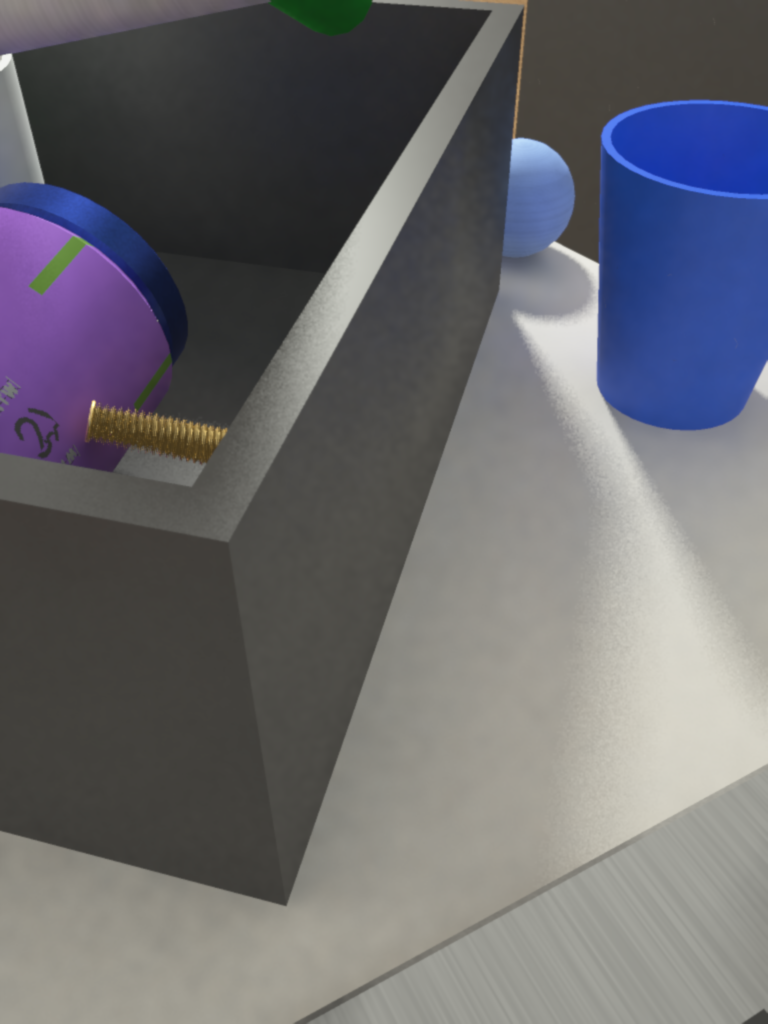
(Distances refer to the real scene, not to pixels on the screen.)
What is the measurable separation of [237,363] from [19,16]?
153 mm

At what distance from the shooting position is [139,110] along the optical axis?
412 millimetres

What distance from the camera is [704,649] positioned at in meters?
0.28

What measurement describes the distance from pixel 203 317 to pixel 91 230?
5.40 inches

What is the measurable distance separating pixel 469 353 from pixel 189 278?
0.15m

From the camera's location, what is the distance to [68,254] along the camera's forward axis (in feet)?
0.87

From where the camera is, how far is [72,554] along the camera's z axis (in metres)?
0.15

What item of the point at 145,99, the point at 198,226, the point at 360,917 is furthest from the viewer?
the point at 198,226

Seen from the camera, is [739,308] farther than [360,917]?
Yes

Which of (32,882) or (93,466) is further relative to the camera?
(93,466)

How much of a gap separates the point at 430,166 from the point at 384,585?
116 millimetres

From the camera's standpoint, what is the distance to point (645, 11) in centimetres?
77.8

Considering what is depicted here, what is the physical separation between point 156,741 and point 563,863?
0.350 ft

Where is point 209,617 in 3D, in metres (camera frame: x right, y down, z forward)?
(-0.029, 0.017, 0.155)

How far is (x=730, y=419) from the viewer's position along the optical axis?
1.182 ft

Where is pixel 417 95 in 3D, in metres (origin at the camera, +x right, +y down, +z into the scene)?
(0.013, -0.167, 0.377)

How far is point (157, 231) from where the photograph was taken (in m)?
0.45

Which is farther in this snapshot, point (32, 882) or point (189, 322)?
point (189, 322)

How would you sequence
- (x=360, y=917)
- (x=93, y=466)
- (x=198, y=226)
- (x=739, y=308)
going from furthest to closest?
(x=198, y=226) > (x=739, y=308) > (x=93, y=466) > (x=360, y=917)

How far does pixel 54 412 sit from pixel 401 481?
97mm

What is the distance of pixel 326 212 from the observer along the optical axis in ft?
1.38

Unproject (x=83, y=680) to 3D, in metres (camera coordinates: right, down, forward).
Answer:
(-0.057, 0.032, 0.178)

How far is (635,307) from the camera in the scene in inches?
12.93
